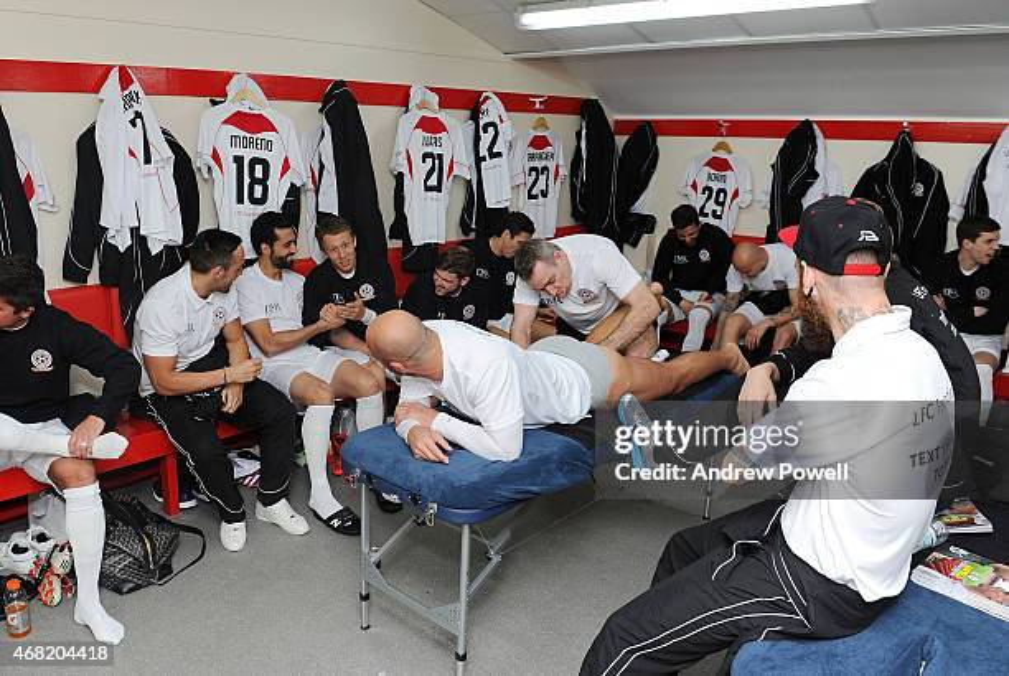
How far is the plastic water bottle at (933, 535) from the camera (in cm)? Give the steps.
Edge pixels: (936, 519), (920, 550)
True size ≈ 8.8 cm
Size in the image = √((936 − 920)² + (550 − 519)²) = 35 px
Focal length ≈ 780 px
Depth = focal length × true size ÷ size in the image = 780 × 8.8 ÷ 35 = 196.1 cm
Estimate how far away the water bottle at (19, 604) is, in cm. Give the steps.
Edge pixels: (13, 577), (19, 638)
True size ≈ 18.6 cm
Size in the image = √((19 − 13)² + (638 − 577)²) = 61 px
Depth = focal length × true size ÷ size in the image = 780 × 18.6 ÷ 61 = 237.8 cm
